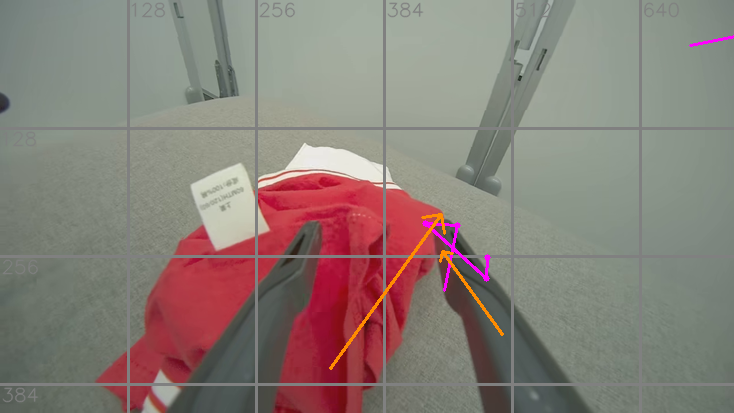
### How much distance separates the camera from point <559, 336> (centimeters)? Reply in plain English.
Point <559, 336> sits 20.7 cm from the camera.

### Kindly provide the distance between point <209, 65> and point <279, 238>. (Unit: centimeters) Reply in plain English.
The distance of point <209, 65> from point <279, 238> is about 133.6 cm.

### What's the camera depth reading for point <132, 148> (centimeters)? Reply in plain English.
The camera is separated from point <132, 148> by 34.7 cm.

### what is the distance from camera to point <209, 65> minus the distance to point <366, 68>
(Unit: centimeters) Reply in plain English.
The distance from the camera to point <209, 65> minus the distance to point <366, 68> comes out to 43.2 cm.

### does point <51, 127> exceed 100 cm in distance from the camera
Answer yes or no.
No

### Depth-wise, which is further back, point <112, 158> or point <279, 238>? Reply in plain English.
Of the pair point <112, 158> and point <279, 238>, the one farther out is point <112, 158>.

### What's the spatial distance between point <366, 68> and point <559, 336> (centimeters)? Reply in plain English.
The distance separating point <366, 68> and point <559, 336> is roughly 69.8 cm.

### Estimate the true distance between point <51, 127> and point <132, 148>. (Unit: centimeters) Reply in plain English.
Measured in 3D, the distance from point <51, 127> to point <132, 148> is 54.4 cm.

